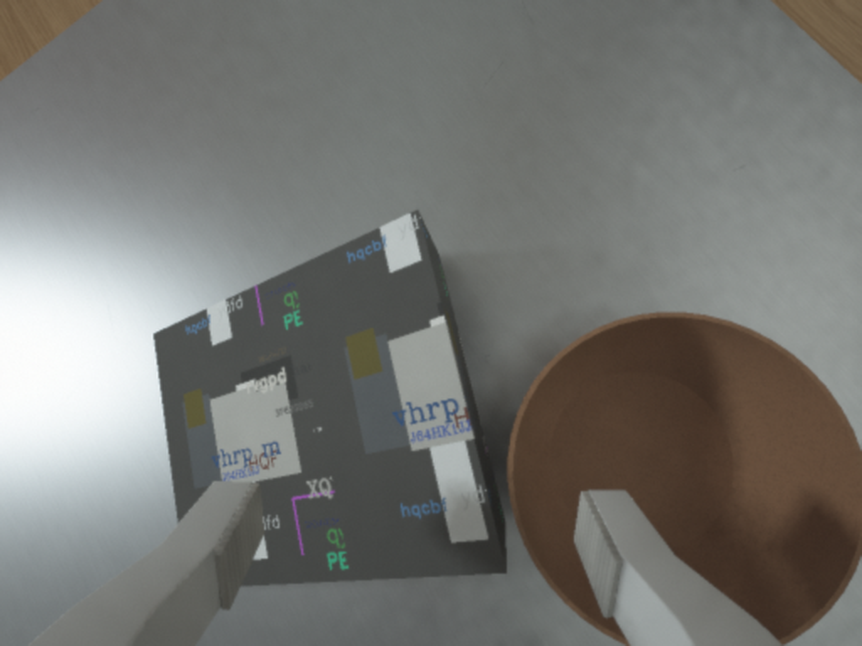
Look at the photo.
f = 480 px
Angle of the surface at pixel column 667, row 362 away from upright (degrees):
39
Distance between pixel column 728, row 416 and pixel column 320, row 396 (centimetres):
14.0
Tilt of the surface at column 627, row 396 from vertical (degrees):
90
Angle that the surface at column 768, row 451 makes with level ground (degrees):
56
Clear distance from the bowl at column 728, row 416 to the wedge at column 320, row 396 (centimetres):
0.6
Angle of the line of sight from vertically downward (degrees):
12
